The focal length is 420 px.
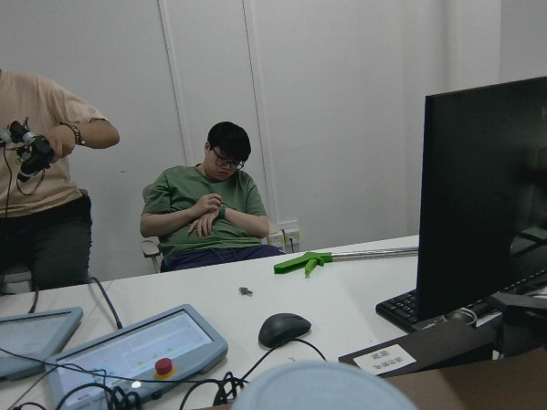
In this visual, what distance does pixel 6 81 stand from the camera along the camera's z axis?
1.377m

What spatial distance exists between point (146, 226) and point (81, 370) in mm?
1070

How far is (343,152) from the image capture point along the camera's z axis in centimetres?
242.8

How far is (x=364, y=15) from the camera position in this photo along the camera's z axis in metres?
2.243

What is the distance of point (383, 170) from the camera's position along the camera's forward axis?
2486 mm

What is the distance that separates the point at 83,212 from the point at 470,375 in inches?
57.21

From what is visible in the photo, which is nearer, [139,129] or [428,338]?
[428,338]

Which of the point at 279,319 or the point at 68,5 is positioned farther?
the point at 68,5

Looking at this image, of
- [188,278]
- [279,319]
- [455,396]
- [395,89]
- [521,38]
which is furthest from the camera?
[395,89]

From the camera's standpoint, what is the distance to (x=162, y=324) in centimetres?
88.0

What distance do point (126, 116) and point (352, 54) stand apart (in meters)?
1.262

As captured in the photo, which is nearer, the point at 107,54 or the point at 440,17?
the point at 440,17

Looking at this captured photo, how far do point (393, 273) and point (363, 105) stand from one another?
5.038ft

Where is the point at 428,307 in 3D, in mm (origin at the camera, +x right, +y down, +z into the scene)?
(221, 146, 600)

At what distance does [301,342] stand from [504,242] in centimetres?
40.5

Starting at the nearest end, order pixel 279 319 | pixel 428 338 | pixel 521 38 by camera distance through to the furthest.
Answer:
pixel 428 338 → pixel 279 319 → pixel 521 38

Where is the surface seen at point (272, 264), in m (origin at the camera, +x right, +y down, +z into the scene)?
(-0.003, 0.166, 1.177)

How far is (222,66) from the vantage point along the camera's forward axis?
2231 millimetres

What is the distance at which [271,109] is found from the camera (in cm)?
231.5

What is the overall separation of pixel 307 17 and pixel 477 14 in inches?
32.71

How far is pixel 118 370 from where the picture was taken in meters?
0.755

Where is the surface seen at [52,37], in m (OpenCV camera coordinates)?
(-1.103, -0.835, 2.112)

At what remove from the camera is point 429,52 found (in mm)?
1991
